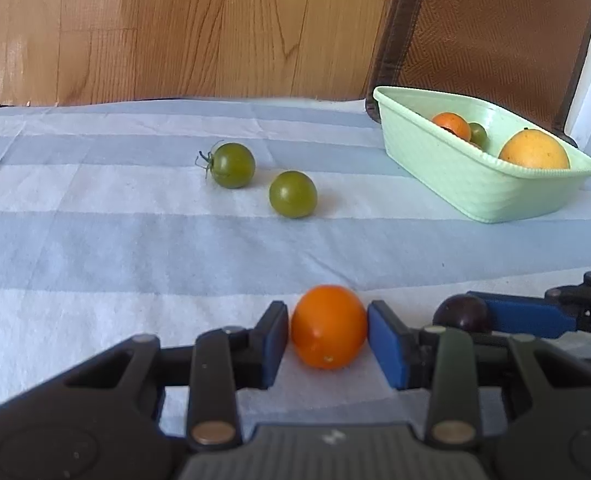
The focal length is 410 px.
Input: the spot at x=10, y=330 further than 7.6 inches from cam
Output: No
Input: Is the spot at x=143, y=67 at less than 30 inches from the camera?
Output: Yes
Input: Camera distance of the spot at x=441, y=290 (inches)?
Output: 8.1
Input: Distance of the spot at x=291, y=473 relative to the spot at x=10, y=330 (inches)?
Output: 5.9
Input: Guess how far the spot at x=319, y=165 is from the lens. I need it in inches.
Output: 12.0
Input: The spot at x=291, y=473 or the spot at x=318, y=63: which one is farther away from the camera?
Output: spot at x=318, y=63
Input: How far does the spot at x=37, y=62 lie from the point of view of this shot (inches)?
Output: 13.3
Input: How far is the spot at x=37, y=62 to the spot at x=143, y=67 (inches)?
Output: 4.8
